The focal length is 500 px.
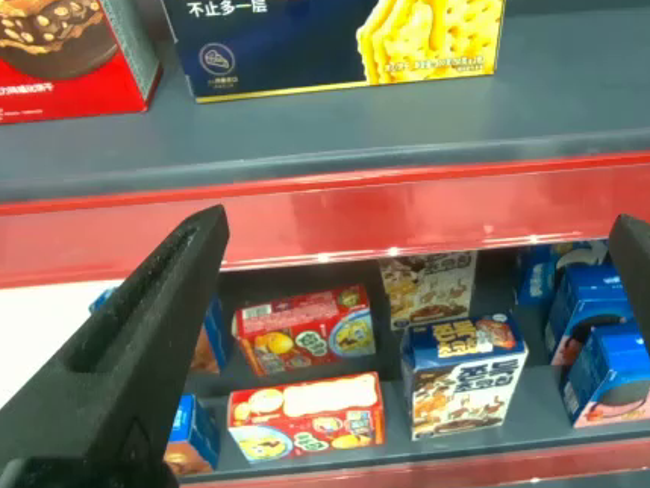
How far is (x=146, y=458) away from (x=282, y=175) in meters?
0.166

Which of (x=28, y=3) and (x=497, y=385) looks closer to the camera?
(x=28, y=3)

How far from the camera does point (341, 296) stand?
0.548m

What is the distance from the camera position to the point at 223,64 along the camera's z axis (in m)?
0.257

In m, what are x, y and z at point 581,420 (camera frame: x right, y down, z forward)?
(0.269, 0.186, 0.491)

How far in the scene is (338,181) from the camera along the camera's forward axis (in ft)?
0.736

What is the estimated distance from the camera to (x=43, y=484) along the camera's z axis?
0.218ft

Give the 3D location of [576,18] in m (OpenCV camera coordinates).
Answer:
(0.160, -0.144, 0.304)

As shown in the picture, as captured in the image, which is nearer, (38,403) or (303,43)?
(38,403)

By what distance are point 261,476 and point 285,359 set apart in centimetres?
12.4

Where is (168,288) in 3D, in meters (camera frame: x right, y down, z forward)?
(-0.030, 0.009, 0.099)

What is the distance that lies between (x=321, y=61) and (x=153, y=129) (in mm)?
92

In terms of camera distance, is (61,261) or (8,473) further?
(61,261)

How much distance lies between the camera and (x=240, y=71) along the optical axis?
0.260 m

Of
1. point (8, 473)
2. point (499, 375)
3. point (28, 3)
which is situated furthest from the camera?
point (499, 375)

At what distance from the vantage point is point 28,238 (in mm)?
240

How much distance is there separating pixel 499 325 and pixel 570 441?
18.2 centimetres

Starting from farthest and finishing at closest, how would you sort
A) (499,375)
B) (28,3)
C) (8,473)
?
1. (499,375)
2. (28,3)
3. (8,473)

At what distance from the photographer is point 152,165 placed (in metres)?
0.243

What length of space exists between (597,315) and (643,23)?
302 millimetres

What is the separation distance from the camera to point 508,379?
1.455ft

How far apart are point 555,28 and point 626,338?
1.006 feet

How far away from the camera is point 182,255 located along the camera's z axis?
10.8cm
